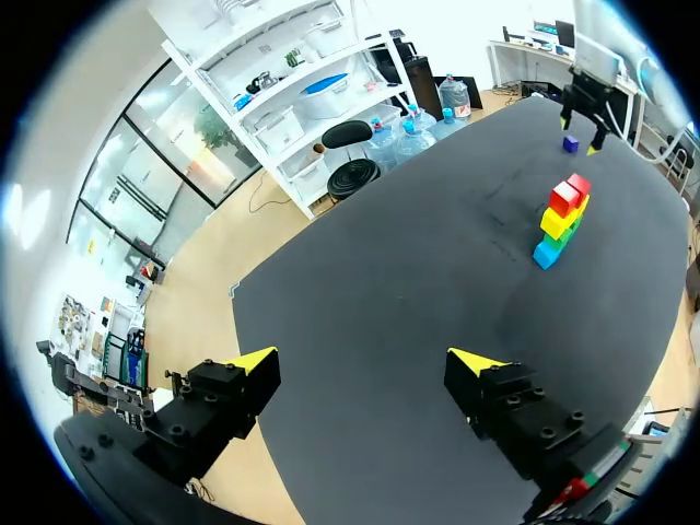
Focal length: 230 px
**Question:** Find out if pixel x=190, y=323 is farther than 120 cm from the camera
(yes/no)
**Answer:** Yes

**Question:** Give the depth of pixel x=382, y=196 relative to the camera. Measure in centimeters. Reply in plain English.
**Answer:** Seen from the camera, pixel x=382, y=196 lies at a depth of 45.7 cm.

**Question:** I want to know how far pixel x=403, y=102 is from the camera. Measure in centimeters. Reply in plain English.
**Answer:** Measured from the camera, pixel x=403, y=102 is 146.2 cm away.

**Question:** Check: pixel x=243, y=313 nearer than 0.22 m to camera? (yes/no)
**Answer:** No

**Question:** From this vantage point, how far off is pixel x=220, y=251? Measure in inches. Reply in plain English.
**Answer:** Pixel x=220, y=251 sits 84.3 in from the camera.

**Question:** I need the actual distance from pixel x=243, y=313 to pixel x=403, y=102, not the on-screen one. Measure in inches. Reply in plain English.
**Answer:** The segment joining pixel x=243, y=313 and pixel x=403, y=102 has a length of 72.2 in.

